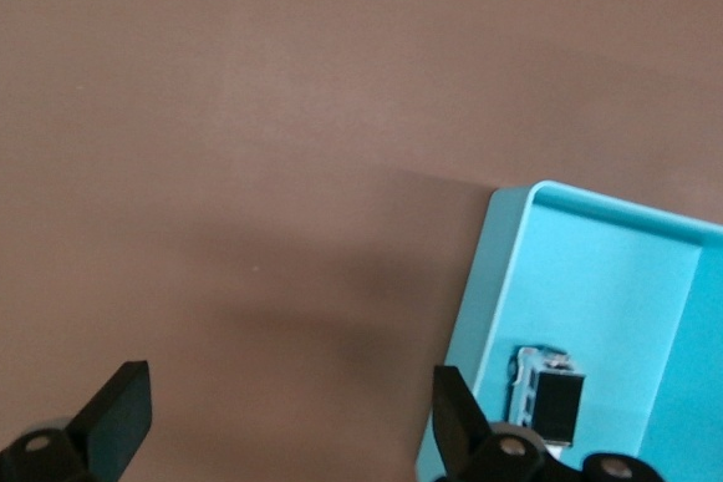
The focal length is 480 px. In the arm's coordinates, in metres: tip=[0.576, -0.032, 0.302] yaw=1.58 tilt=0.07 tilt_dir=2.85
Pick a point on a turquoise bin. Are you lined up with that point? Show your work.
Turquoise bin: pixel (602, 278)
Where the gripper would land: (307, 249)
Offset right in the picture: about 0.296 m
Offset up in the picture: about -0.035 m
Picture right, in the arm's axes = (cos(yaw), sin(yaw)) = (cos(1.58), sin(1.58)) = (-0.009, 1.000)
Picture up, in the arm's axes = (-sin(yaw), cos(yaw)) = (-1.000, -0.009)
Move = offset right * picture right + offset up * picture up = 0.296 * (-0.009, 1.000) + (-0.035) * (-1.000, -0.009) = (0.032, 0.296) m
Goal = tip + move = (0.576, -0.032) + (0.032, 0.296) = (0.608, 0.264) m
Length of the move = sqrt(0.032^2 + 0.296^2) = 0.298 m
Lined up (within 0.02 m)? 0.298 >= 0.02, so no
